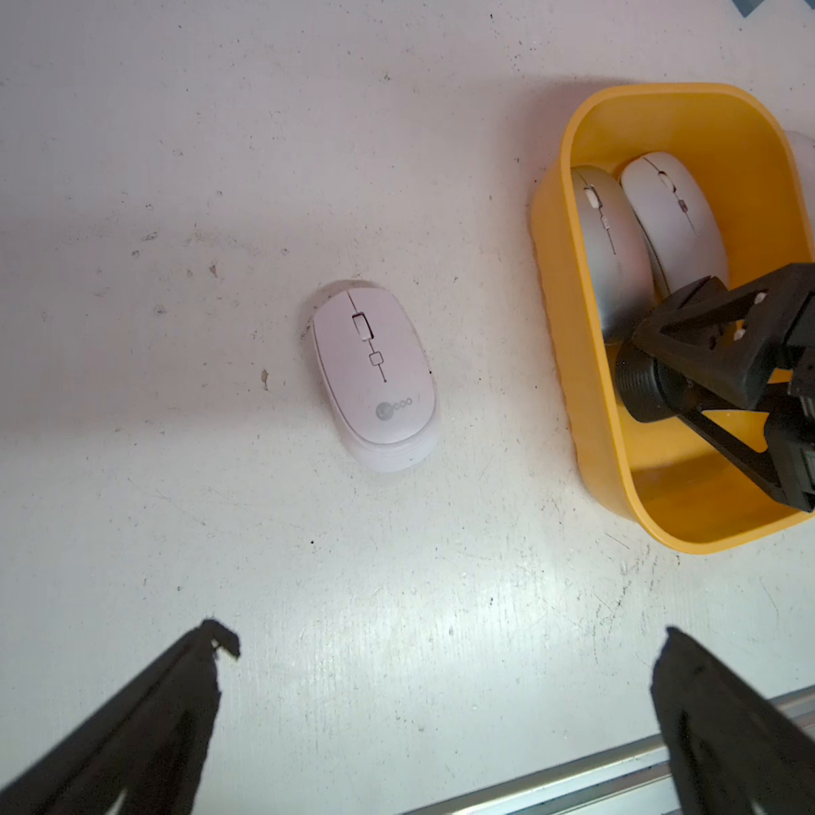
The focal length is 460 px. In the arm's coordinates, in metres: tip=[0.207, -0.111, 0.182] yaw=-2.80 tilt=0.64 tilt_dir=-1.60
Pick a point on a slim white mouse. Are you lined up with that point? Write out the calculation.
Slim white mouse: pixel (371, 354)
Going straight down, the gripper lands at: (356, 532)
Error right in the picture ≈ 0.004 m
Error up in the picture ≈ 0.091 m
Picture right, in the arm's axes = (cos(yaw), sin(yaw)) = (cos(-2.80), sin(-2.80)) = (-0.942, -0.335)
Picture up, in the arm's axes = (-sin(yaw), cos(yaw)) = (0.335, -0.942)
Move = error right × picture right + error up × picture up = 0.004 × (-0.942, -0.335) + 0.091 × (0.335, -0.942) = (0.027, -0.087) m
Target = tip + move = (0.207, -0.111) + (0.027, -0.087) = (0.234, -0.198) m
Distance to move = √(0.027² + (-0.087)²) = 0.091 m
Lined up (within 0.02 m)? 0.091 ≥ 0.02, so no
